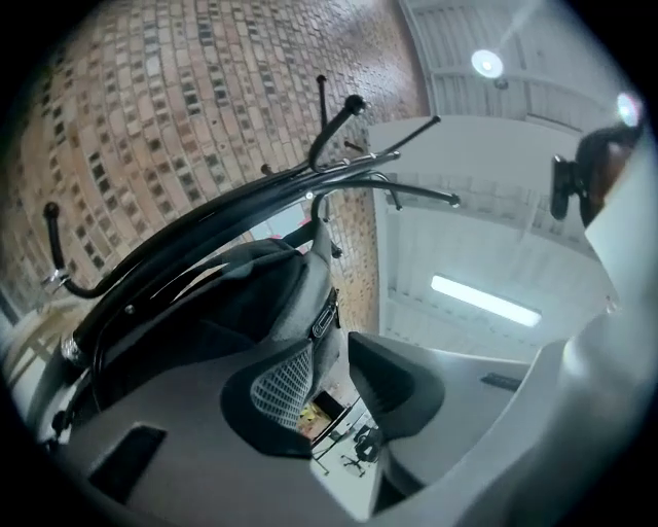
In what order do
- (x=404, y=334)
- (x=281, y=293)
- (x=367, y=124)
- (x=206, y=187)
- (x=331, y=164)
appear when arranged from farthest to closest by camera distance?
(x=404, y=334)
(x=367, y=124)
(x=206, y=187)
(x=331, y=164)
(x=281, y=293)

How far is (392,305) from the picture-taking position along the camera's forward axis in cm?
270.7

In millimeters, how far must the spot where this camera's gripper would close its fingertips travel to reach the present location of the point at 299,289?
44

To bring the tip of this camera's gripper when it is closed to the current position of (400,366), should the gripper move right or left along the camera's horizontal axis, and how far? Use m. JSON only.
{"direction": "right", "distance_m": 0.025}

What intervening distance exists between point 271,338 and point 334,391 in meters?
2.76

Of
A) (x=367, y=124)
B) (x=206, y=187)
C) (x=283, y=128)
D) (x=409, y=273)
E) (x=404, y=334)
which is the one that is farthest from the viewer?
(x=404, y=334)

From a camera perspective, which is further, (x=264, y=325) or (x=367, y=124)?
(x=367, y=124)

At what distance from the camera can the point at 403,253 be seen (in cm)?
198.9

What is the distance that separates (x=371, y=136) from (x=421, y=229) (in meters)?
1.11

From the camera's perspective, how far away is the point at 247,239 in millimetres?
687

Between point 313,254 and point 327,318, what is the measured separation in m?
0.06

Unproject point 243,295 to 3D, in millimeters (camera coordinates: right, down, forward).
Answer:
(-67, 27, 108)

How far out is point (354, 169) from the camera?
258 mm

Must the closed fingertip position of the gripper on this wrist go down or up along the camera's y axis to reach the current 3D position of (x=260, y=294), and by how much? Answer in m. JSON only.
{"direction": "up", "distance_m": 0.028}

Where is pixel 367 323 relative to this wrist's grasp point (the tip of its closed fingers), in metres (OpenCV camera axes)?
(0.544, 0.895, 2.074)

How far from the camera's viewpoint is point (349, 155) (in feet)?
3.23

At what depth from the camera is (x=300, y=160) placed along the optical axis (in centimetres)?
75.1

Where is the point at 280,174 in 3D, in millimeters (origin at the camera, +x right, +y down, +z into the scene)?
(-69, -118, 192)

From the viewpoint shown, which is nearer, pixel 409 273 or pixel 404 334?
pixel 409 273

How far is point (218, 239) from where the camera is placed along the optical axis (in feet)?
0.48

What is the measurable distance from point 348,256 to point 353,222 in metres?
0.29

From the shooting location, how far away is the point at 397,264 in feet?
7.11

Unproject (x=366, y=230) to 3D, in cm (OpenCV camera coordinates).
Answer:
(33.6, -28.2, 141.0)

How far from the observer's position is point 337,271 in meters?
1.28

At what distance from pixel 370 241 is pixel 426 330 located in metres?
2.25

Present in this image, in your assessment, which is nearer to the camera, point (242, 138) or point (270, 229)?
point (242, 138)
